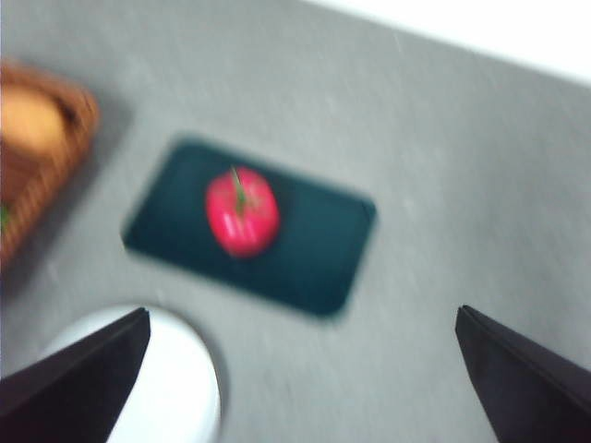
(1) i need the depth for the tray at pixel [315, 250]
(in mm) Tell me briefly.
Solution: Looks like 483 millimetres.
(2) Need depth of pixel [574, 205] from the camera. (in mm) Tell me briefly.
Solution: It's roughly 530 millimetres from the lens.
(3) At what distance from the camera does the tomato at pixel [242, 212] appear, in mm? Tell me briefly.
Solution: About 424 millimetres from the camera.
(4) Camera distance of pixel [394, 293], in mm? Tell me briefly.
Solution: Maybe 477 millimetres.
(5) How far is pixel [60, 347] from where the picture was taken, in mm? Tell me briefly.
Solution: 419 millimetres or so.
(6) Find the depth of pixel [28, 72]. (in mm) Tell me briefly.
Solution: 466 millimetres from the camera.
